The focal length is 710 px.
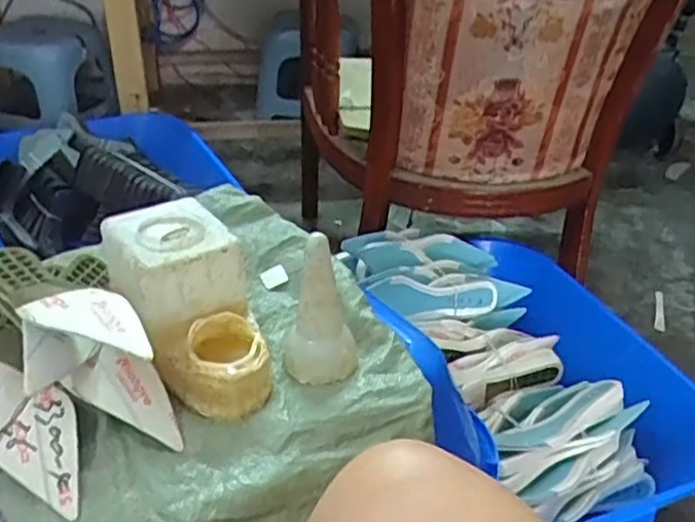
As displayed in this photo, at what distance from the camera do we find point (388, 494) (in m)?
0.46

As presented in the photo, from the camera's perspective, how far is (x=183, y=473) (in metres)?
0.58

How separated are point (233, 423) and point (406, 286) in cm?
51.8

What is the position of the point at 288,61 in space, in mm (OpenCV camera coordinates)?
(-158, -535, 1890)

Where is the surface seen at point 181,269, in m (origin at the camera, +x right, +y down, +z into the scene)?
(-0.150, 0.008, 0.636)

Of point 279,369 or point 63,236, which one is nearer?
point 279,369

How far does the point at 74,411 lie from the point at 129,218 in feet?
0.64

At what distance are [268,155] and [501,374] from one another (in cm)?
113.5

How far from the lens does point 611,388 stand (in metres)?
0.95

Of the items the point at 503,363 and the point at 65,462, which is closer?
the point at 65,462

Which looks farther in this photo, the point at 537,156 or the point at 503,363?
the point at 537,156

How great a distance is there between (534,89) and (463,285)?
0.32m

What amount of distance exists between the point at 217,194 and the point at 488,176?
0.51 m

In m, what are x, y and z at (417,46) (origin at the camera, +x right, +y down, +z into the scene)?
(0.104, -0.316, 1.040)

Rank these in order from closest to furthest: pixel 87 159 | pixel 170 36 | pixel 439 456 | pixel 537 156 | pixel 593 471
1. pixel 439 456
2. pixel 593 471
3. pixel 537 156
4. pixel 87 159
5. pixel 170 36

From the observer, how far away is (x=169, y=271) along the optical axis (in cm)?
63.1

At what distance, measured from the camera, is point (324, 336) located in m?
0.65

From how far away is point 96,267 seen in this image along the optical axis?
0.74 m

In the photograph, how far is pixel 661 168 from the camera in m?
2.04

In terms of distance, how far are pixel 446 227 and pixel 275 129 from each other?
58.2cm

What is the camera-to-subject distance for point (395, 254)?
1.17 meters

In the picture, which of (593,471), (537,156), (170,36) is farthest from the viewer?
(170,36)

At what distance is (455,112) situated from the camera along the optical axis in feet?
3.65
